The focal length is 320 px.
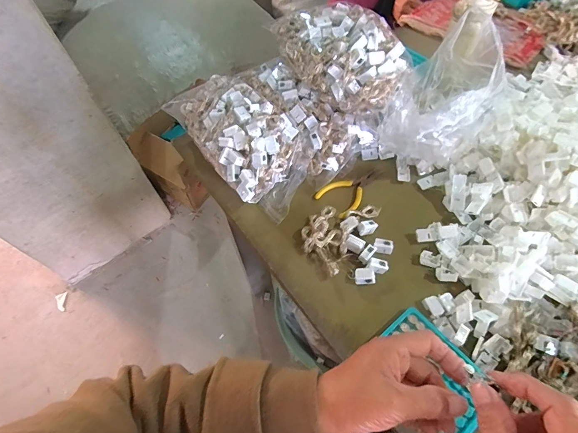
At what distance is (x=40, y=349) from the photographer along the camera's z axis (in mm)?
1056

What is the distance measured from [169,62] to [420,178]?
128.8 centimetres

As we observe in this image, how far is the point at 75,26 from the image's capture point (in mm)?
1453

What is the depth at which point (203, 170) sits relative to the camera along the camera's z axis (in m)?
0.57

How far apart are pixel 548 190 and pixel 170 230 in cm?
120.8

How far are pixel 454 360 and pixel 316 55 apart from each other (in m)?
0.45

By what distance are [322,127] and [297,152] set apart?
0.06 m

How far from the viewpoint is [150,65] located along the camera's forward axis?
1.39m

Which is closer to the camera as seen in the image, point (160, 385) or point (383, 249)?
point (160, 385)

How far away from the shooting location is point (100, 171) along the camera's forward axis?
0.96 meters

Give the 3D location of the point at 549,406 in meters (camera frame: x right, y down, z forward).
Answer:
(0.163, 0.119, 0.207)

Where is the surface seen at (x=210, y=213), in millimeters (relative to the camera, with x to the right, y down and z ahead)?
(-331, -14, 1360)

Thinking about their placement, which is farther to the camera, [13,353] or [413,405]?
[13,353]

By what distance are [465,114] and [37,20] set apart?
82.4cm

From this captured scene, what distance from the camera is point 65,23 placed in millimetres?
1441

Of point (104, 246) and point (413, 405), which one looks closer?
point (413, 405)

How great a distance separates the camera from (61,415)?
24.0cm

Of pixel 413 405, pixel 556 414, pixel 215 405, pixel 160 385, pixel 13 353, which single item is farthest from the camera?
pixel 13 353

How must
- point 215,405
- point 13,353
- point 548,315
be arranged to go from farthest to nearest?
point 13,353
point 548,315
point 215,405

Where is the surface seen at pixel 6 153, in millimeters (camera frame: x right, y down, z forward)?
(-681, -151, 764)

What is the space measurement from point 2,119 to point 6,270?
75.6cm

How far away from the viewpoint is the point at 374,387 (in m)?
0.26

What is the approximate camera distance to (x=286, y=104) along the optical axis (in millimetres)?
555
